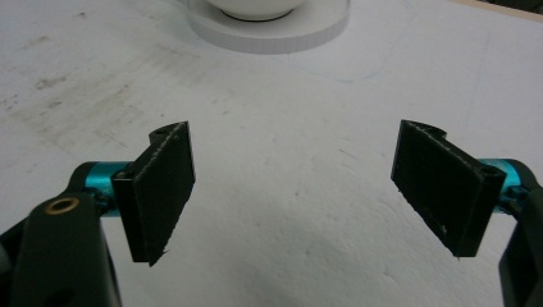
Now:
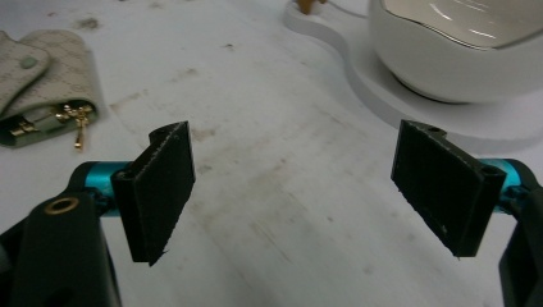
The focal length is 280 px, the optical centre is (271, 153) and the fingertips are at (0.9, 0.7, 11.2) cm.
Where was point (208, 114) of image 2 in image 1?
[59, 67]
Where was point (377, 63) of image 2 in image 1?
[207, 6]
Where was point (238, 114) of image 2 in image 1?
[88, 62]
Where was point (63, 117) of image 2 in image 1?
out of view
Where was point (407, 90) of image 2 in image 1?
[231, 19]
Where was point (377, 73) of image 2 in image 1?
[208, 12]
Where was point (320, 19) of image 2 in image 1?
out of view
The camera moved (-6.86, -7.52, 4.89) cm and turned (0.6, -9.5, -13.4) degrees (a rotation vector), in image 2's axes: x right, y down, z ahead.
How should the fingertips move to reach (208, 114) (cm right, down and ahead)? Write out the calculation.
Same point in image 1: (59, 67)
Lens distortion: small
Without the rotation = (59, 67) rotated by (-0.6, 9.5, 13.4) degrees = (146, 41)
Disparity in y = 41 − 114 = -73 px
Pixels from centre = 41 − 153 = -112 px
Depth = (focal length × move down − pixels from centre × move ahead) / disparity = (280 × (-7.52) − (-112) × 4.89) / (-73) = (-2105.6 − (-547.68)) / (-73) = -1557.92 / (-73) = 21.3 cm
Right of the camera = (x − centre x) × depth / focal length = (208 − 271) × 21.3 / 280 = -4.8 cm
Down from the camera = (y − centre y) × depth / focal length = (114 − 153) × 21.3 / 280 = -3.0 cm
From the fingertips = (right, down, depth) − fingertips = (-4.8, -3.0, 21.3) − (0.9, 0.7, 11.2) = (-5.7, -3.7, 10.1) cm
Between the fingers? no
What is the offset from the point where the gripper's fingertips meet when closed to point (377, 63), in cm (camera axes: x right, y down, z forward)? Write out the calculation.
Same point in image 1: (207, 6)
Lens distortion: small
Without the rotation = (207, 6) rotated by (-0.6, 9.5, 13.4) degrees = (289, 6)
Disparity in x = 289 − 377 = -88 px
Pixels from centre = 289 − 271 = 18 px
Depth = (focal length × move right − pixels from centre × move ahead) / disparity = (280 × (-6.86) − 18 × 4.89) / (-88) = (-1920.8 − 88.02) / (-88) = -2008.82 / (-88) = 22.8 cm
Right of the camera = (x − centre x) × depth / focal length = (377 − 271) × 22.8 / 280 = 8.6 cm
Down from the camera = (y − centre y) × depth / focal length = (63 − 153) × 22.8 / 280 = -7.3 cm
From the fingertips = (right, down, depth) − fingertips = (8.6, -7.3, 22.8) − (0.9, 0.7, 11.2) = (7.7, -8.0, 11.6) cm
Between the fingers? no
